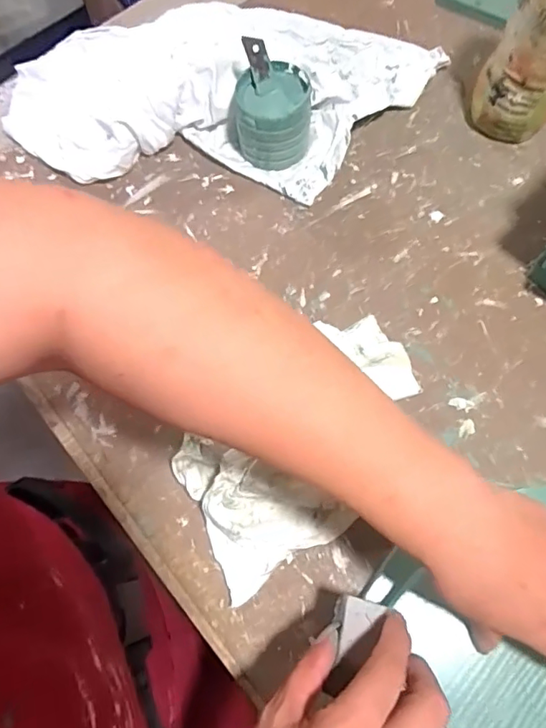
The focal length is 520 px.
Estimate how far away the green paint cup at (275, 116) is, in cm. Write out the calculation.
Opposite edges: (272, 60), (272, 170)
True size ≈ 9.7 cm
Apparent size = 170 − 60 = 110 px
Distance from the camera = focal length × true size ÷ apparent size = 520 × 9.7 ÷ 110 = 45.9 cm
